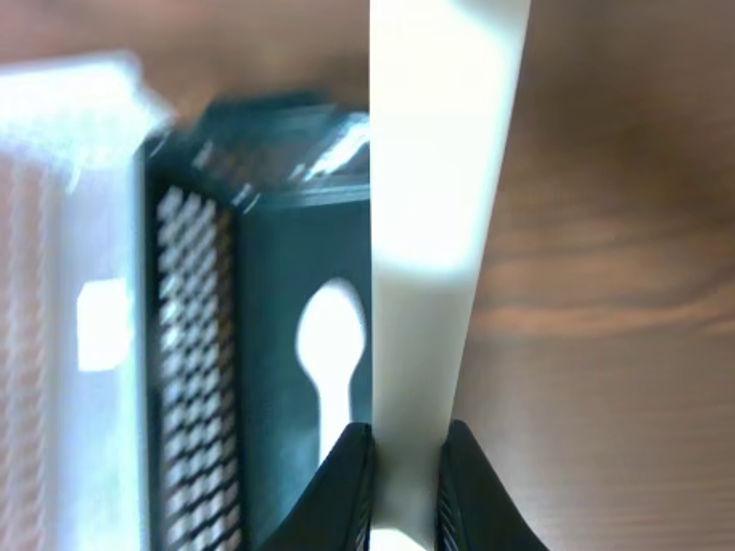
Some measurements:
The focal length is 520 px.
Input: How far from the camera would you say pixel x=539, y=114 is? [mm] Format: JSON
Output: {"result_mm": 289}
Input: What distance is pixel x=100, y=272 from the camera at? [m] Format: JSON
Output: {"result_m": 0.332}
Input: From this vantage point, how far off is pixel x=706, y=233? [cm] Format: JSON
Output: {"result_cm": 26.6}
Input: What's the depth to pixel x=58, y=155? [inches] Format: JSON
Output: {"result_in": 13.4}
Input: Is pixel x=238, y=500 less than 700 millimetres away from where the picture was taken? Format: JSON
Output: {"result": true}
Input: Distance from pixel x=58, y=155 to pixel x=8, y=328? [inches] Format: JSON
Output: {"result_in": 4.4}
